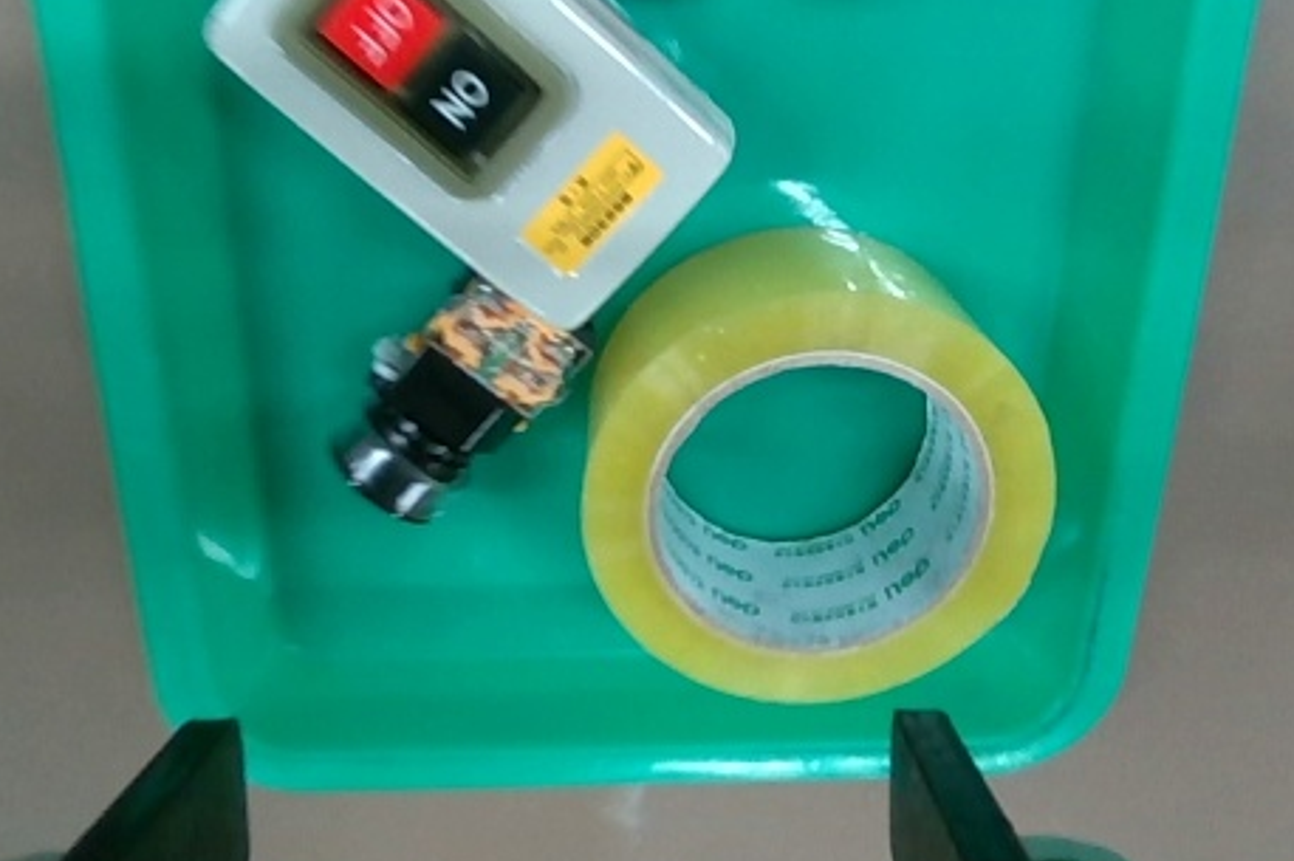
The span of the tape from edge to edge is 10.7 cm.
The direct distance between the tape at (843, 613) and the green tray at (1001, 29) works out to 15.0 cm.
